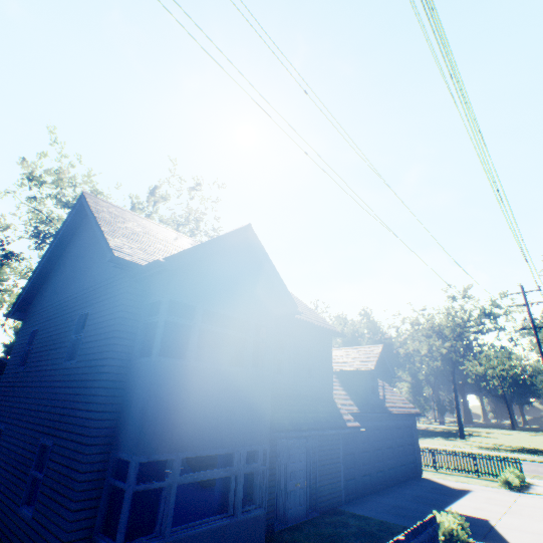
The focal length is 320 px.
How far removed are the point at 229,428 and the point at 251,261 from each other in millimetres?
4959

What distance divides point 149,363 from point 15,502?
18.5 feet

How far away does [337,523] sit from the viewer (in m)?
11.6

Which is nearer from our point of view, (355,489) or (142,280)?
(142,280)

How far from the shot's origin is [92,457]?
7.36 metres

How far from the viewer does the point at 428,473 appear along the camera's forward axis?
2108cm

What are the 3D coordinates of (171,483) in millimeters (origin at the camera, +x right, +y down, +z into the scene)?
(-2214, 4668, 7421)

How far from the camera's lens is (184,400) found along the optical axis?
800cm

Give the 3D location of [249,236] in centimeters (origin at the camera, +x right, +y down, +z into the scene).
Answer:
(-71, -113, 1026)

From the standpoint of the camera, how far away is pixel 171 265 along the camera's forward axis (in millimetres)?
7868

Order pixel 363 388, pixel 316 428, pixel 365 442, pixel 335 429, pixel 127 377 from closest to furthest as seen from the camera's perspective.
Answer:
pixel 127 377 → pixel 316 428 → pixel 335 429 → pixel 365 442 → pixel 363 388

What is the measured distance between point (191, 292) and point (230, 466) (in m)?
4.89

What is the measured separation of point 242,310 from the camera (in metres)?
10.1

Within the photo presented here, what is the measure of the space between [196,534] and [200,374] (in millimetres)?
3349

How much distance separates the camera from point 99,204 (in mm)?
12728

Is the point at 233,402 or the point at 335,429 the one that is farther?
the point at 335,429

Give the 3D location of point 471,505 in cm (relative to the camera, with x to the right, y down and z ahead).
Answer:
(864, 1009, 1435)

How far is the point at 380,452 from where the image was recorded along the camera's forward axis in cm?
1704

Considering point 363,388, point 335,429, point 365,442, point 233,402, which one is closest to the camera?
point 233,402

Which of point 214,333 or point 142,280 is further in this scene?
point 214,333

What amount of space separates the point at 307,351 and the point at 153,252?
7.60 meters

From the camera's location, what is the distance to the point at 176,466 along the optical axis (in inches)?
296

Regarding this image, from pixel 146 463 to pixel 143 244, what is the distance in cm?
632
